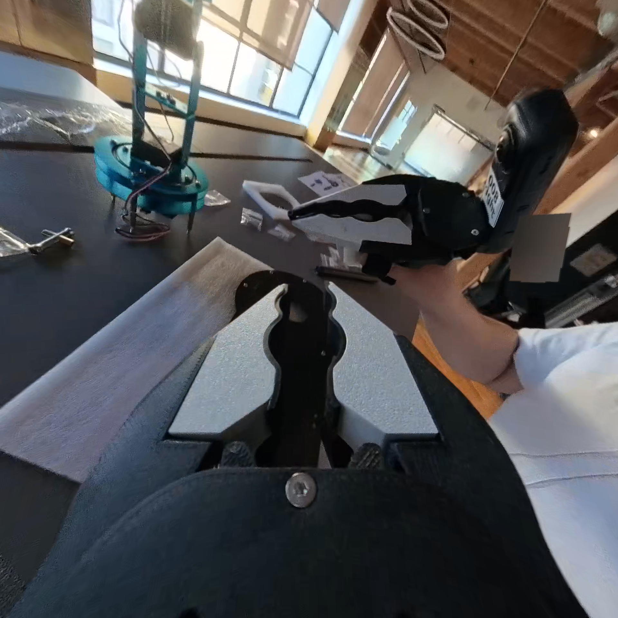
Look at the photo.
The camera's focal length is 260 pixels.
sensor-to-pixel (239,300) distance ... 32.1cm
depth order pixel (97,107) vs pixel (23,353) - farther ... Pixel (97,107)
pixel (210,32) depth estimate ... 342.7cm
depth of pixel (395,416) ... 6.7cm
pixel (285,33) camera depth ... 421.2cm
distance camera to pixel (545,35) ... 394.3cm
